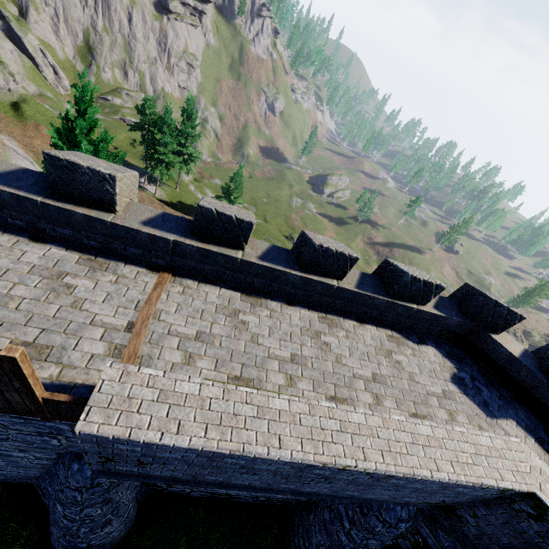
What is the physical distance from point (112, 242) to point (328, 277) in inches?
213

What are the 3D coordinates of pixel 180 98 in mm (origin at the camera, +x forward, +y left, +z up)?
(72562, 24830, 46599)

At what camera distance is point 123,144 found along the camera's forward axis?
5375 centimetres

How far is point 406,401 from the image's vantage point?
22.8ft

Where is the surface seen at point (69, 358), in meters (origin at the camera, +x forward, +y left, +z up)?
(4.86, 3.62, -1.50)

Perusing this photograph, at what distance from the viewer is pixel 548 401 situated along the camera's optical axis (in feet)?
26.3

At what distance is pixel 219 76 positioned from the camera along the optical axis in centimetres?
7944

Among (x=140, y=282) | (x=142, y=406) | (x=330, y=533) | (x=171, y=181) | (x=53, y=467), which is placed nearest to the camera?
(x=142, y=406)

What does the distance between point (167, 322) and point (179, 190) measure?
47465mm

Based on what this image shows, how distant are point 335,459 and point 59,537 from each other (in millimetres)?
8217

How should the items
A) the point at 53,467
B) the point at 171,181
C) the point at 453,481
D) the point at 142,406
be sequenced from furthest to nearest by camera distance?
the point at 171,181 > the point at 53,467 > the point at 453,481 > the point at 142,406

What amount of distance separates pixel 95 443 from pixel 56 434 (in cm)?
222

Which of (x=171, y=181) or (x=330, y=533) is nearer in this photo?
(x=330, y=533)

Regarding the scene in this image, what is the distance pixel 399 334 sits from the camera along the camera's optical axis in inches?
339

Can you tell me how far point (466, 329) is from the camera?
29.0ft

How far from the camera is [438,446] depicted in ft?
17.1

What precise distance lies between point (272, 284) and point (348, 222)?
74.3 m

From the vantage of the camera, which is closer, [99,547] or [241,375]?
[241,375]

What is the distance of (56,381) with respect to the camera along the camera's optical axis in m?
4.57

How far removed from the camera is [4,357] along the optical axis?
115 inches

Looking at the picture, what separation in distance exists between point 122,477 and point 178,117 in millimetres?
82013

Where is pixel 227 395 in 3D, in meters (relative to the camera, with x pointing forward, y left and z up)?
(4.43, 0.75, -1.96)
